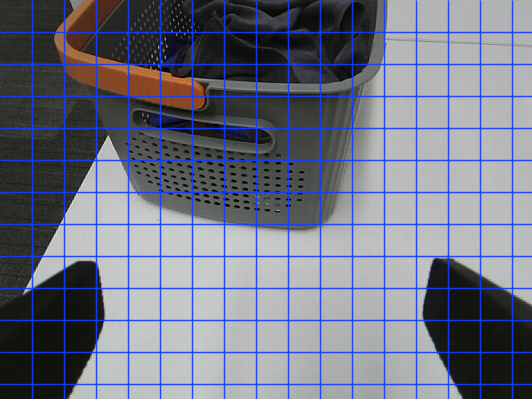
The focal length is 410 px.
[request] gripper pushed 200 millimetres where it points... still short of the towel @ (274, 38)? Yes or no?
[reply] yes
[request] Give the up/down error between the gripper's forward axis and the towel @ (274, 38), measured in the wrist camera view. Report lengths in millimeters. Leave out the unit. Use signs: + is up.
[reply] 58
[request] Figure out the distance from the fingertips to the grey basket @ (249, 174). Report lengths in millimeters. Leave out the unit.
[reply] 252
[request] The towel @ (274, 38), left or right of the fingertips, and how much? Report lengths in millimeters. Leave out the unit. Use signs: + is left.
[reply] -19
